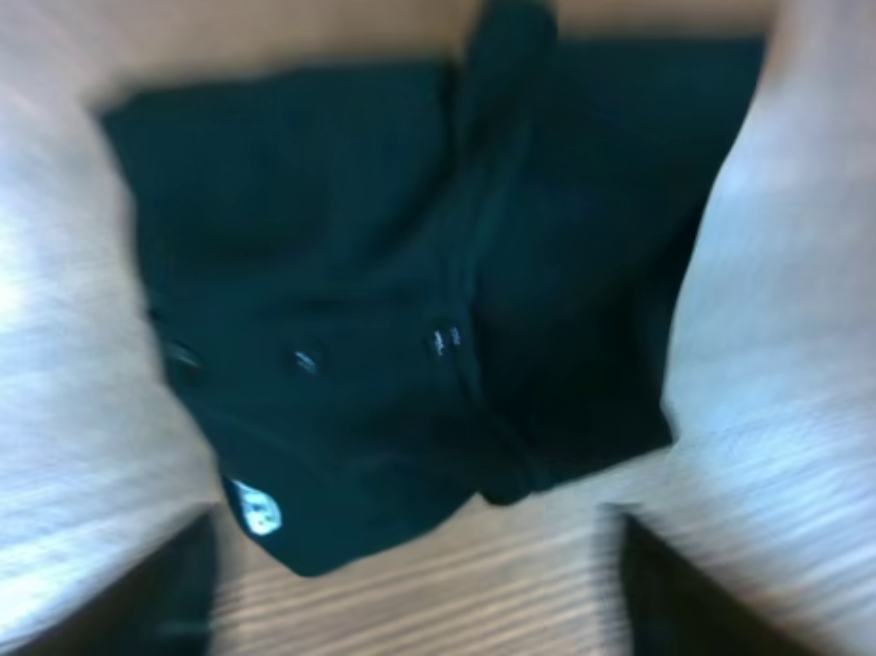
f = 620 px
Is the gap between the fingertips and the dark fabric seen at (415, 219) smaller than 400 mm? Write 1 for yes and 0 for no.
1
